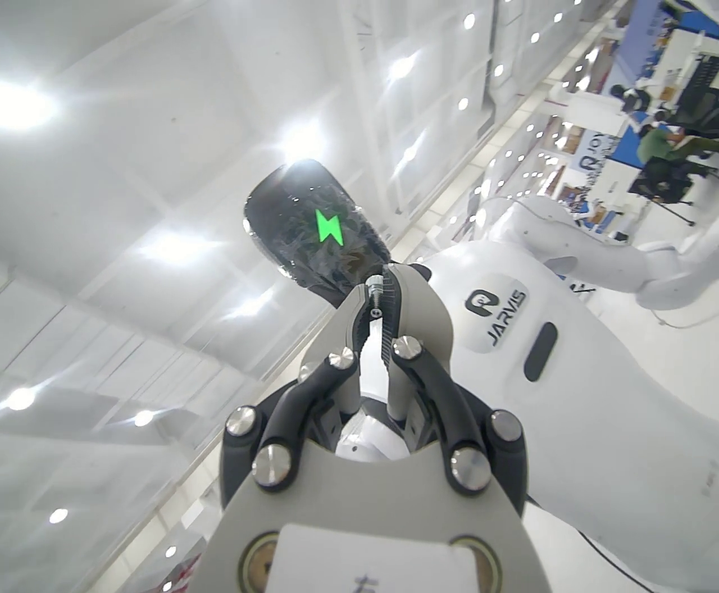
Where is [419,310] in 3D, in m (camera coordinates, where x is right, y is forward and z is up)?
(0.015, 0.100, -0.013)

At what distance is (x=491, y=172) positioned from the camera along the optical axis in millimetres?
4561

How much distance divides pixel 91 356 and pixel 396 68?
14.089 ft

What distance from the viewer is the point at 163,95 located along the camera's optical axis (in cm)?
186.9

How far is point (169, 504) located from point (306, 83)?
206.70 inches

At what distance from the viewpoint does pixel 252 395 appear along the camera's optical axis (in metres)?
3.798

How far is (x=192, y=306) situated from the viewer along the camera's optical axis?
2728 millimetres

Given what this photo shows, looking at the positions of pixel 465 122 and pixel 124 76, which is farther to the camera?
pixel 465 122

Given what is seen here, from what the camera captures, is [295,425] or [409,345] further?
[409,345]

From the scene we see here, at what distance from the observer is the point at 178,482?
10.841ft

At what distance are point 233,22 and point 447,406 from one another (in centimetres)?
296.0

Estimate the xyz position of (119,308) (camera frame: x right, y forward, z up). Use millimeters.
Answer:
(-2400, 2305, -287)

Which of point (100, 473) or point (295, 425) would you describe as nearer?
point (295, 425)

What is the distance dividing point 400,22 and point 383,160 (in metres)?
1.390

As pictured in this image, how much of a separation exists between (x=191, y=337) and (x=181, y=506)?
2.262 metres

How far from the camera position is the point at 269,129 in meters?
2.420

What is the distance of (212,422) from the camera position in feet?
11.551

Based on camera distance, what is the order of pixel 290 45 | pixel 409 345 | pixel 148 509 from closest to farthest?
pixel 409 345 → pixel 290 45 → pixel 148 509

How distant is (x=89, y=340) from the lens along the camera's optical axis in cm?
219.5

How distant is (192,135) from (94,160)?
67.0cm

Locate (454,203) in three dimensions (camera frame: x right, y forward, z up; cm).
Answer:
(126.9, 430.5, 127.1)

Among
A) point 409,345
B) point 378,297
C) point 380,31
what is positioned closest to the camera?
point 409,345

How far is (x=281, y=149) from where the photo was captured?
8.421 ft
